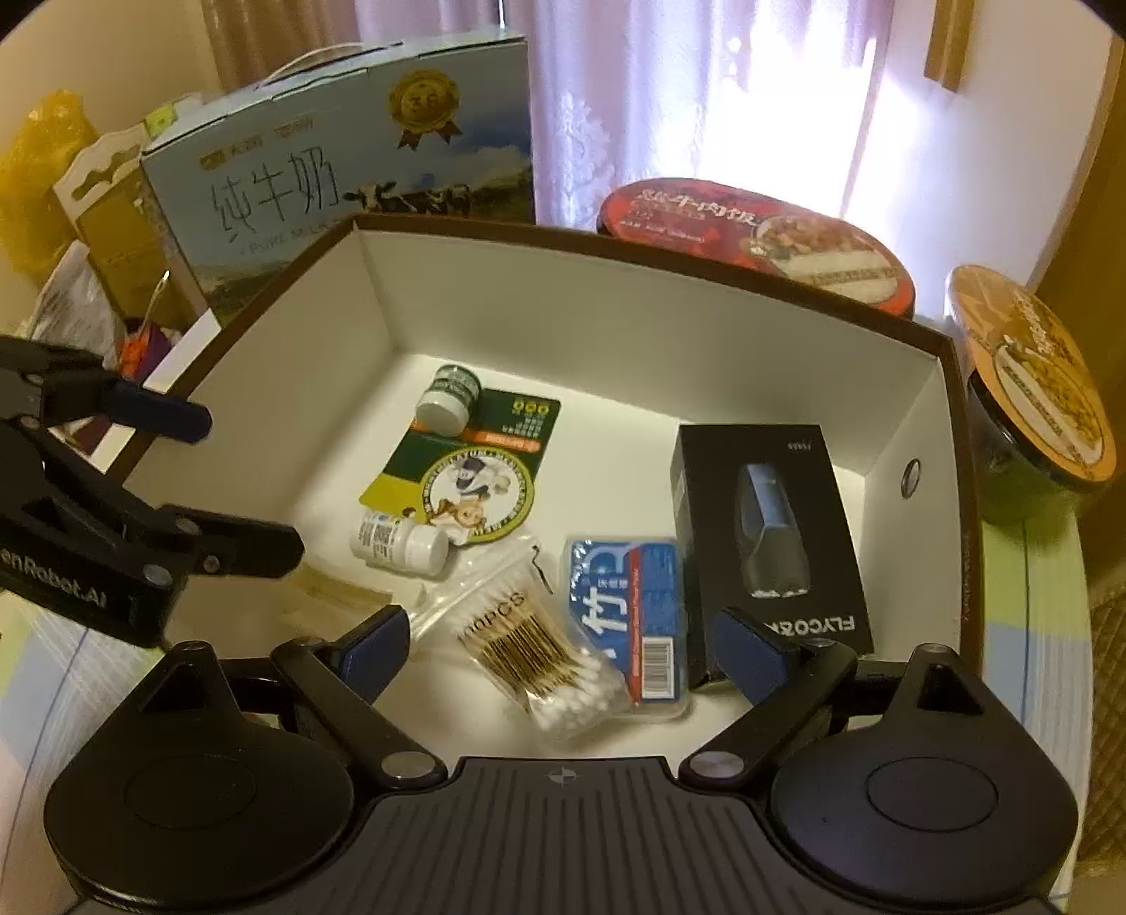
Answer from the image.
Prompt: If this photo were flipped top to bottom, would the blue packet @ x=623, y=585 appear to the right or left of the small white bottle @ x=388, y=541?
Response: Right.

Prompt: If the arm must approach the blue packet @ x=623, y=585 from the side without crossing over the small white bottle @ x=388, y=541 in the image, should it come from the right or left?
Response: Right.

